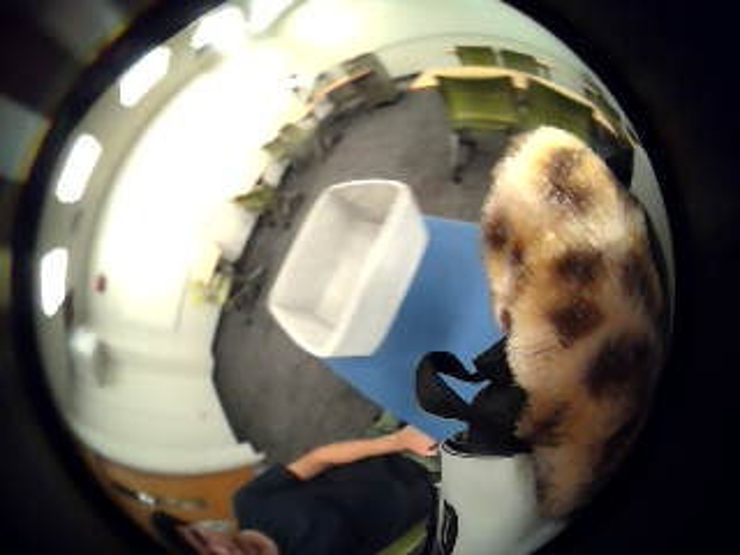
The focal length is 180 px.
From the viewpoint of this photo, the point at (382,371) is 14 inches away.
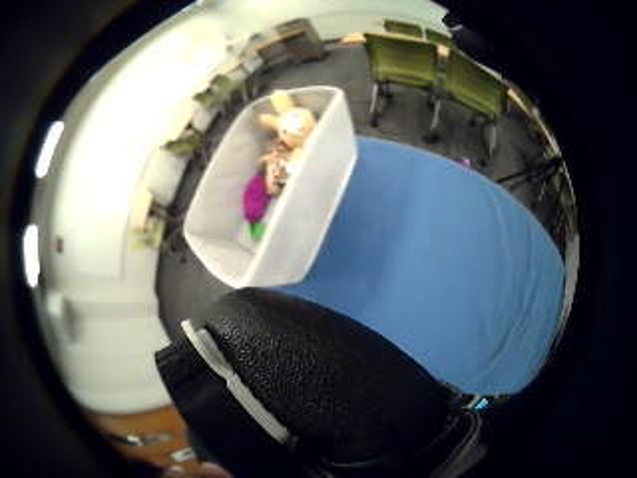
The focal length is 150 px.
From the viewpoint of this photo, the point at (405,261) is 10 inches away.
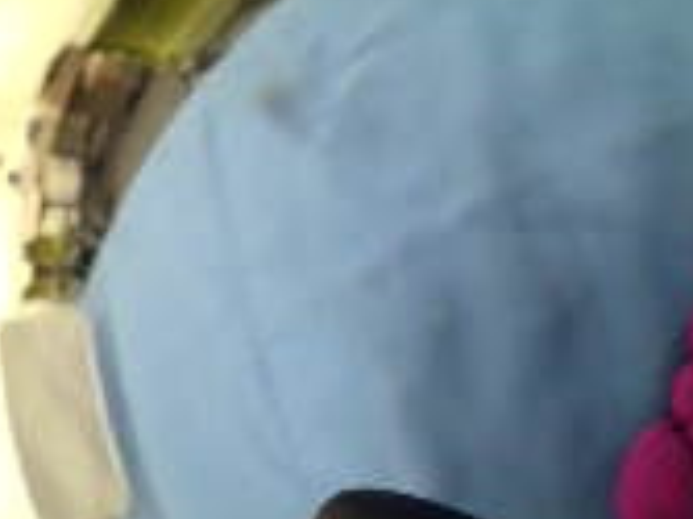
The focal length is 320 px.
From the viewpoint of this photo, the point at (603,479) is 3 inches away.
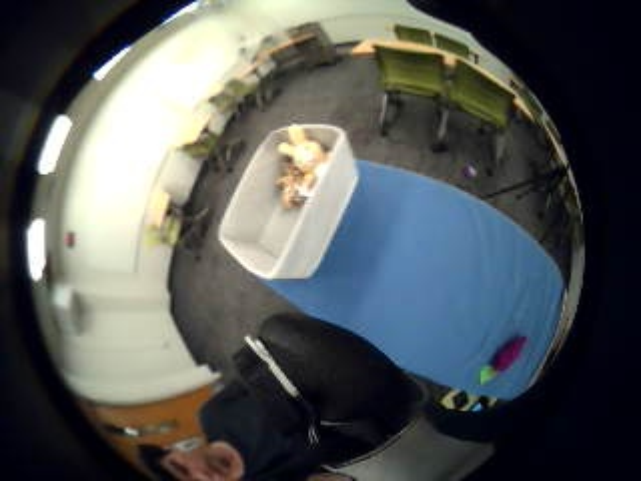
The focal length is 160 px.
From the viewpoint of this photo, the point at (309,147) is 15 inches away.
